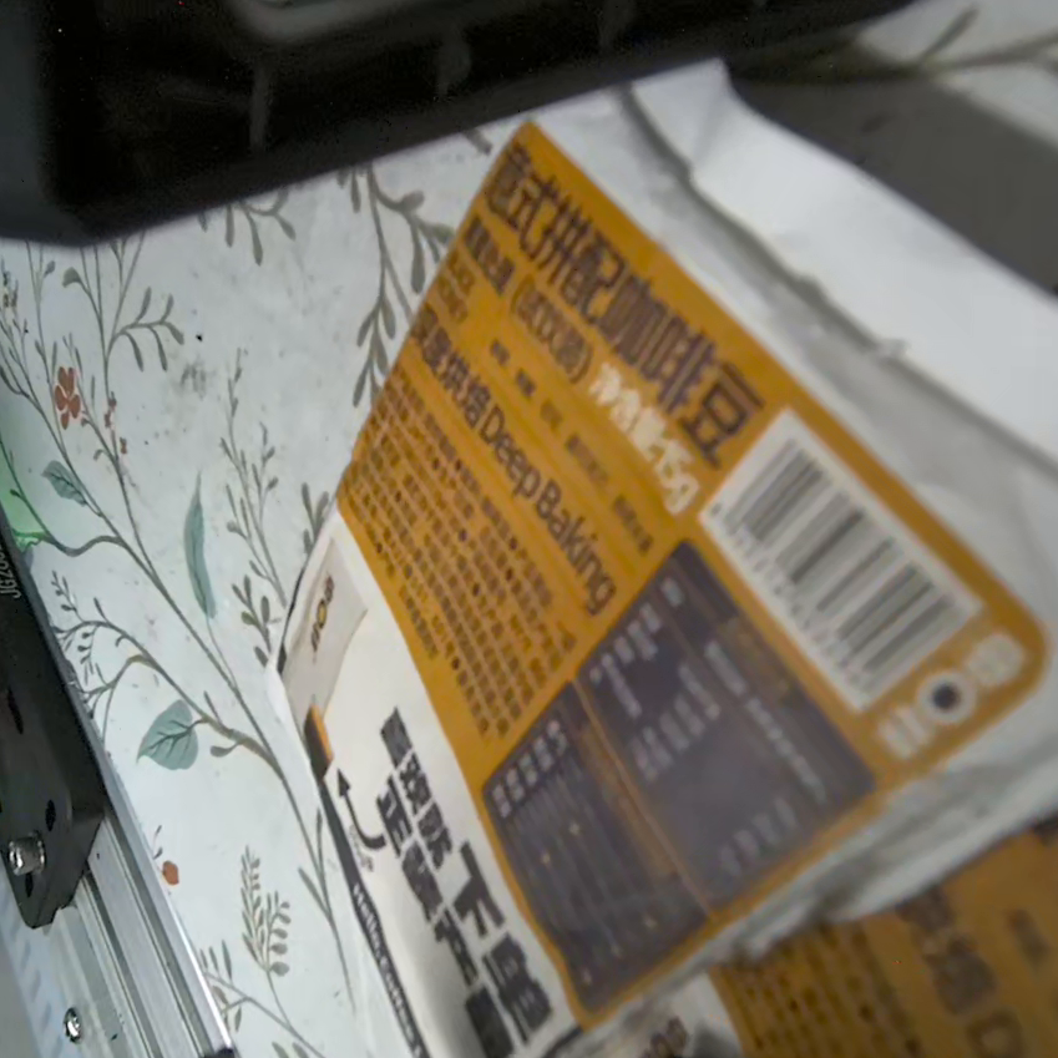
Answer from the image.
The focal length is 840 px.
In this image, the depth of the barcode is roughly 0.073 meters.
